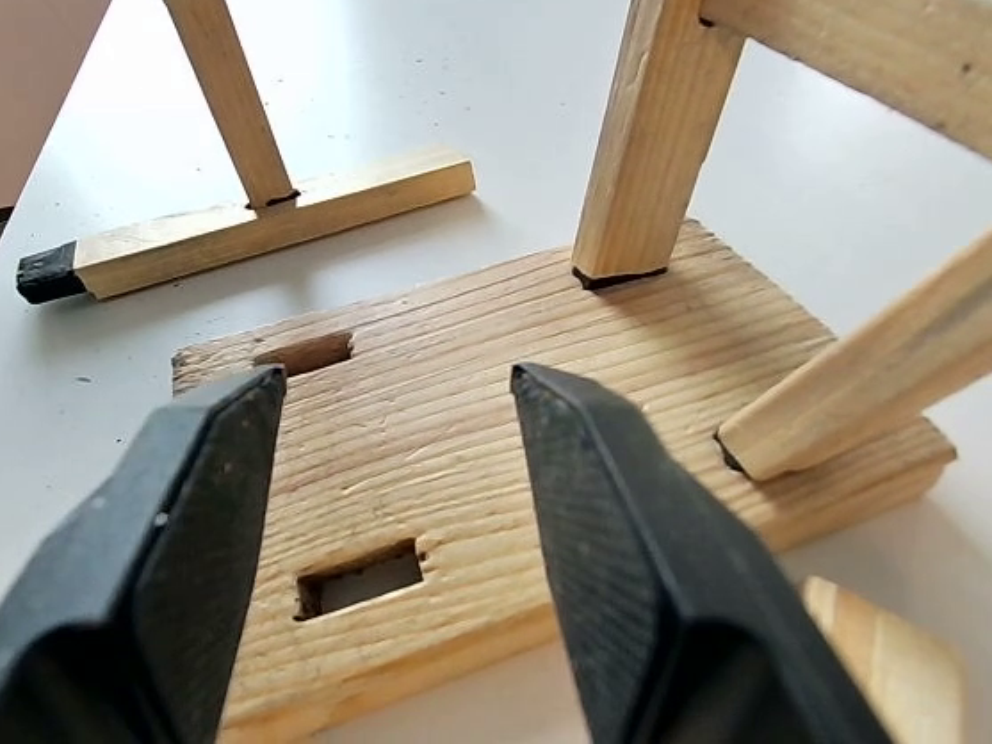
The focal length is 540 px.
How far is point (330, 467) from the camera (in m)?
0.17
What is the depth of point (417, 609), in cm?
13.6
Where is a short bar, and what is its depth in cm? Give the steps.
Pixel: (223, 57)
Endpoints: (194, 72), (243, 52)
Span in the image = √((243 - 194)² + (72 - 52)²) = 53 px
True span ≈ 2.3 cm
Distance from the camera = focal length · true span / span in the image = 540 · 2.3 / 53 = 23.4 cm
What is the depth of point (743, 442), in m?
0.15
